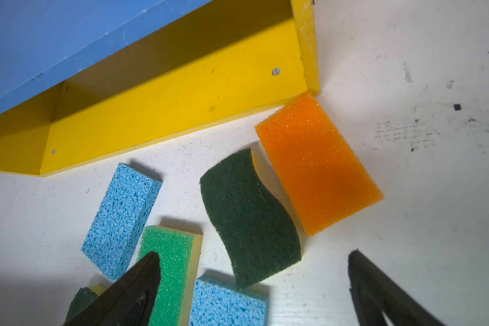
From the viewpoint of someone looking back toward the camera, is the blue sponge at pixel <128, 200> on their right or left?
Options: left | right
=> right
Would nudging the orange sponge at pixel <327, 182> a little to the left in the camera's view make the gap between the orange sponge at pixel <327, 182> and the gripper larger or smaller?
Options: larger | smaller
=> smaller
If I crop the image to keep only what lies right of the gripper, will the bright green sponge at pixel <177, 245> still be in the crop?
Options: no | yes
=> no
Suppose the blue sponge at pixel <128, 200> and the orange sponge at pixel <327, 182> swapped spots. In the image, which side of the blue sponge at pixel <128, 200> would the orange sponge at pixel <327, 182> then be on: right or left?
Options: left | right
=> left
If you ran a tape measure from the lens to each object, which of the orange sponge at pixel <327, 182> or the blue sponge at pixel <128, 200> would give the smaller reading?
Options: the blue sponge | the orange sponge
=> the orange sponge
